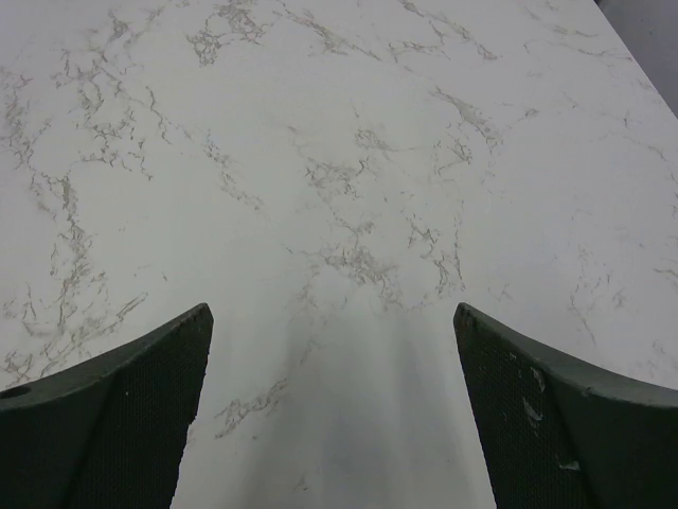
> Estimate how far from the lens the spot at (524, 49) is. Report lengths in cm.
36.5 centimetres.
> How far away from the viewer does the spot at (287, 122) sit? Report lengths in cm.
30.4 centimetres.
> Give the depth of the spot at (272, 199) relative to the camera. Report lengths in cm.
26.5 centimetres.
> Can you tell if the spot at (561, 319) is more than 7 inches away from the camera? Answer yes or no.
Yes.
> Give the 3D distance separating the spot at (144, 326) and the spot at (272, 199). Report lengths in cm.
10.6 centimetres.
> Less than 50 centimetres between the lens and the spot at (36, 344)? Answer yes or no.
Yes.
